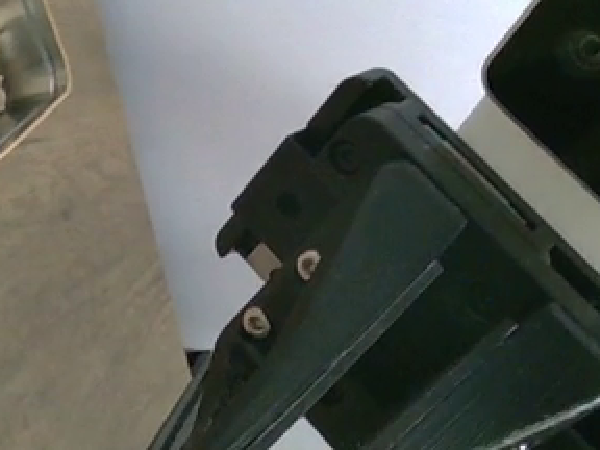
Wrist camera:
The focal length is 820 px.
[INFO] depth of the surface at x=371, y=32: 73 cm
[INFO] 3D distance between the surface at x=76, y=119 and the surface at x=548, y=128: 50 cm
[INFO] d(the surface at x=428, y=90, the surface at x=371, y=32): 7 cm
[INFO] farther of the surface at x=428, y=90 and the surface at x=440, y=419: the surface at x=428, y=90
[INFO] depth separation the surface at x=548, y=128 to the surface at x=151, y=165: 62 cm
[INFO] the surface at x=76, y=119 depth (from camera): 60 cm
